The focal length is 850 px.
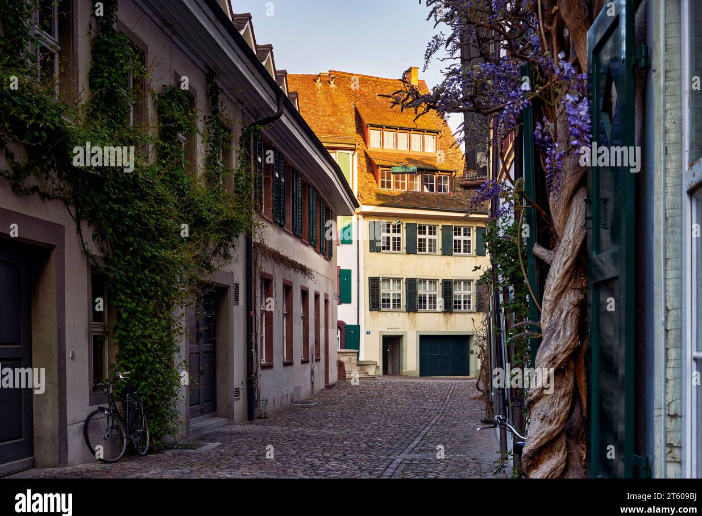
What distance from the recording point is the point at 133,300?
32.8ft

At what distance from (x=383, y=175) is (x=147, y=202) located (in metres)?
33.2

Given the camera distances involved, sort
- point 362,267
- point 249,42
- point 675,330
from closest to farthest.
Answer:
1. point 675,330
2. point 249,42
3. point 362,267

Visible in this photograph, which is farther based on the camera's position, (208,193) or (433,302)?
(433,302)

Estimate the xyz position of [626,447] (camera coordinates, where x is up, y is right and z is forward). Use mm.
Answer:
(-696, 1009, 3094)

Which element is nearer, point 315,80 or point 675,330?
point 675,330

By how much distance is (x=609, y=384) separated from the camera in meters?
3.50

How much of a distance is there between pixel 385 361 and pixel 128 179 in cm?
3323

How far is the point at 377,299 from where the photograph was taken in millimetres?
40901

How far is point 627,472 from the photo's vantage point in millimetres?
3102

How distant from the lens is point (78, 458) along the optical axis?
886 cm

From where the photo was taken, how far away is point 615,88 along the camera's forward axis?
3279 mm

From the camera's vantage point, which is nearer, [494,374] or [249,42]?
[494,374]

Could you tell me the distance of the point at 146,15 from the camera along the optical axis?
36.4 ft

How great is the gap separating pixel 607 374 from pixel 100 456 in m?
6.95

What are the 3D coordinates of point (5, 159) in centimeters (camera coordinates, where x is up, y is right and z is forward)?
(88, -310, 761)

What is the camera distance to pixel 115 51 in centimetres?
958

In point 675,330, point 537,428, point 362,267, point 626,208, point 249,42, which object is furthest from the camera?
point 362,267

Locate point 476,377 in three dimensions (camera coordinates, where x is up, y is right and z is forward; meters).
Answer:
(-5.88, 6.16, 41.63)

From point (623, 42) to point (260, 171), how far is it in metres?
14.1

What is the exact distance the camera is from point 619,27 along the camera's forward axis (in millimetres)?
3199

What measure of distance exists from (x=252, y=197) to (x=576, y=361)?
1105 centimetres
